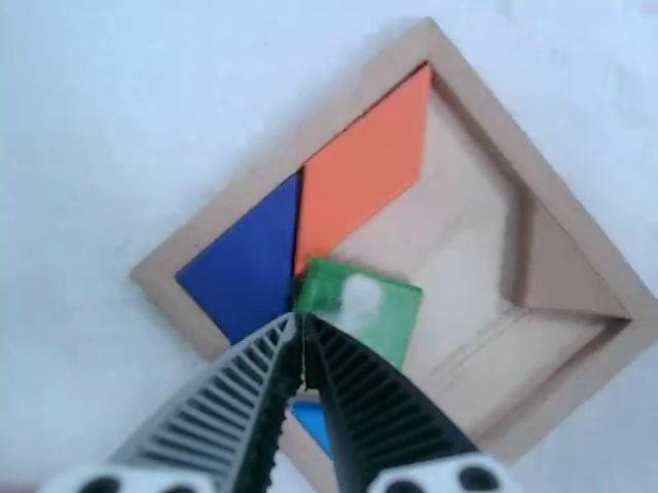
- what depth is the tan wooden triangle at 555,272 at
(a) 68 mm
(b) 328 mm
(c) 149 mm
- (c) 149 mm
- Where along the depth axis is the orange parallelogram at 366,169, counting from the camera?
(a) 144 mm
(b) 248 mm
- (a) 144 mm
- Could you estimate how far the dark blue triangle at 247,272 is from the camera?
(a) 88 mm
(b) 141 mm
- (b) 141 mm
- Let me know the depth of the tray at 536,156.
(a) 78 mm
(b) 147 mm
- (b) 147 mm
